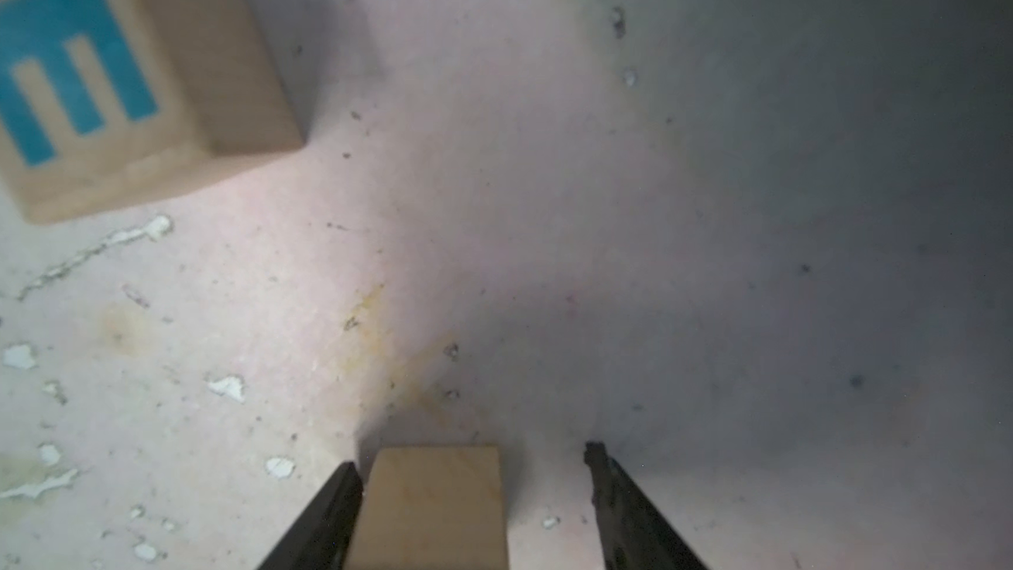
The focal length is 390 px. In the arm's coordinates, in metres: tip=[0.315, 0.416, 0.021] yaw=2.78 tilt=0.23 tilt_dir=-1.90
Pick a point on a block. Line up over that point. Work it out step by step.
Block: at (432, 527)
Going straight down, the gripper lands at: (483, 474)
Gap right in the image ≈ -0.010 m
Gap up in the image ≈ 0.005 m, after correcting for the viewing angle (in raw pixels, the point is below the landing spot)
Image right, in the arm's axes = (cos(yaw), sin(yaw)) = (cos(2.78), sin(2.78)) = (-0.935, 0.354)
Image up, in the arm's axes = (-sin(yaw), cos(yaw)) = (-0.354, -0.935)
Move = gap right × image right + gap up × image up = -0.010 × (-0.935, 0.354) + 0.005 × (-0.354, -0.935) = (0.008, -0.008) m
Target = tip + move = (0.315, 0.416) + (0.008, -0.008) = (0.323, 0.408) m
Length of the move = √(0.008² + (-0.008)²) = 0.011 m
Lined up before moving (within 0.02 m)? 0.011 < 0.02, so yes
